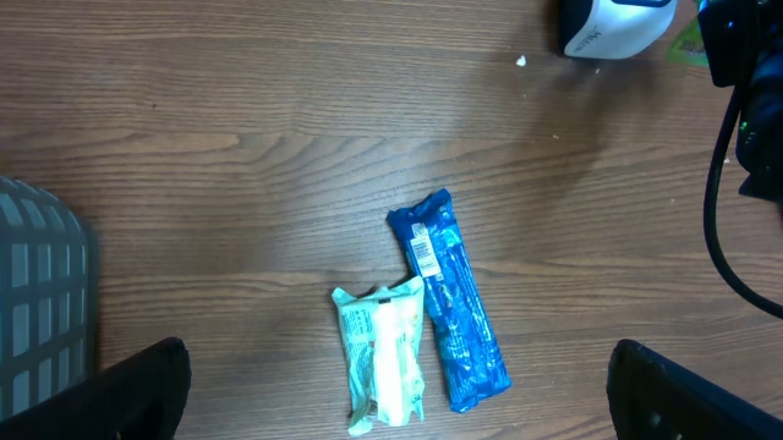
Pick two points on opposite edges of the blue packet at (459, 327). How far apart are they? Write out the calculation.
Physical size ≈ 18.4 cm
Edges: (417, 204), (483, 397)
Apparent size = sqrt((483 - 417)^2 + (397 - 204)^2) = 204 px
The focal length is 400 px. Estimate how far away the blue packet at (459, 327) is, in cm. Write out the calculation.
Distance = focal length * physical size / apparent size = 400 * 18.4 / 204 = 36.1 cm
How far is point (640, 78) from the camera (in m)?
0.434
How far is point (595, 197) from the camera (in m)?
0.416
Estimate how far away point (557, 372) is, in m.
0.400
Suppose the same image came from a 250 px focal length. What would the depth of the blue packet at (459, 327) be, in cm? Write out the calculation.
Distance = focal length * physical size / apparent size = 250 * 18.4 / 204 = 22.5 cm
